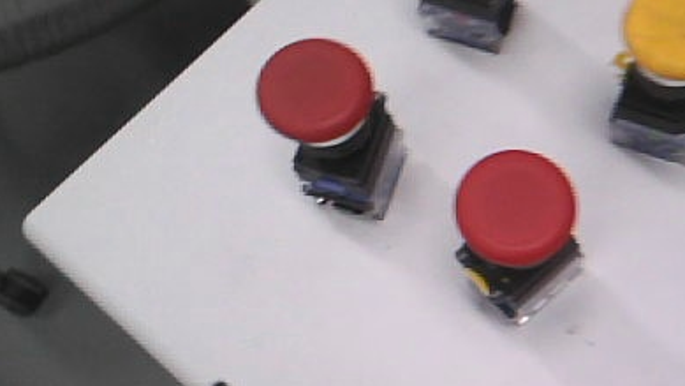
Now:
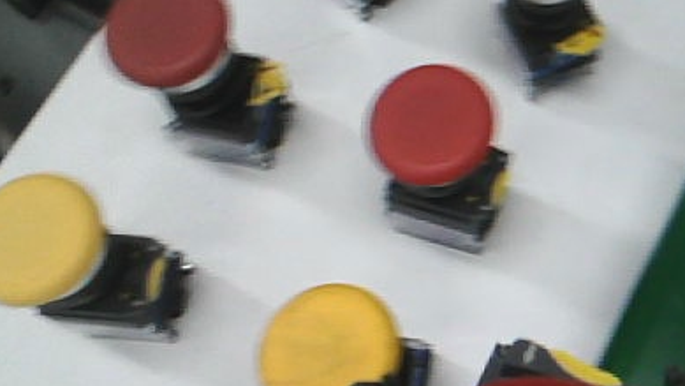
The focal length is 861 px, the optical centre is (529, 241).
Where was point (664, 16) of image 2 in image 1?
out of view
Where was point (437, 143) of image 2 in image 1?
out of view
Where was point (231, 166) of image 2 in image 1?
out of view
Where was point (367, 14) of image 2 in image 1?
out of view
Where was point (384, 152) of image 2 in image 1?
out of view
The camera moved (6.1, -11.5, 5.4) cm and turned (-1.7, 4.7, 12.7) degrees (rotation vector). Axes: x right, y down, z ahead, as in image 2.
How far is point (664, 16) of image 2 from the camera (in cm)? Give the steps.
Same point in image 1: out of view, so can't triangulate
Depth ≈ 34.6 cm
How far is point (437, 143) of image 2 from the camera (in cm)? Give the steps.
Same point in image 1: out of view, so can't triangulate
Depth ≈ 24.8 cm
